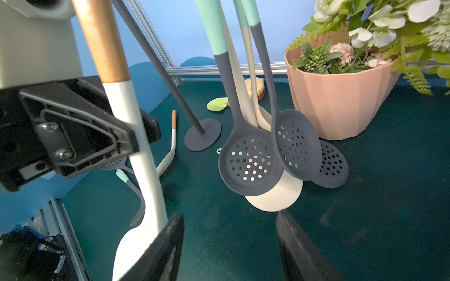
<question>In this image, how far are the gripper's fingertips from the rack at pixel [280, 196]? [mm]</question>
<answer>276</answer>
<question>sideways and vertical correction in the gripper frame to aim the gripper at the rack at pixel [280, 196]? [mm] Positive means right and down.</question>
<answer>[110, 177]</answer>
